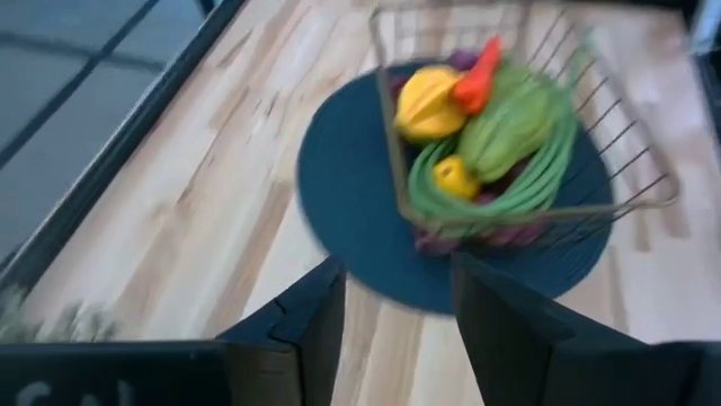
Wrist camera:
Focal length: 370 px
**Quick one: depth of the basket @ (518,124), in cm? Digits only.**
31.2

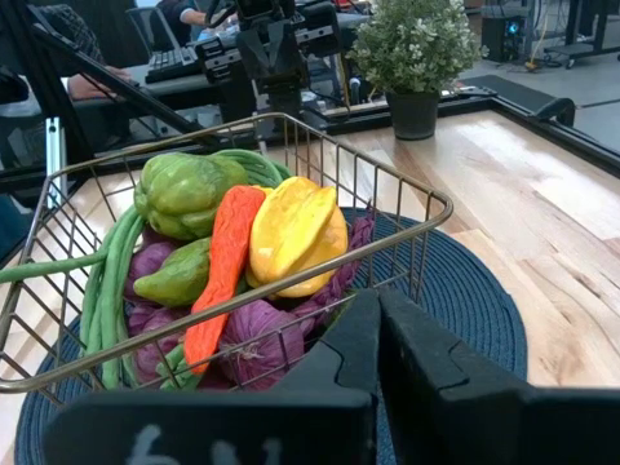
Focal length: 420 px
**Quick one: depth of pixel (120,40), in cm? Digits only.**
226.1

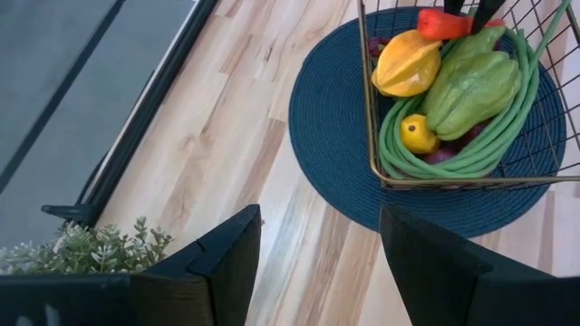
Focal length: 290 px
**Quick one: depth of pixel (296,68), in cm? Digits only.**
48.8

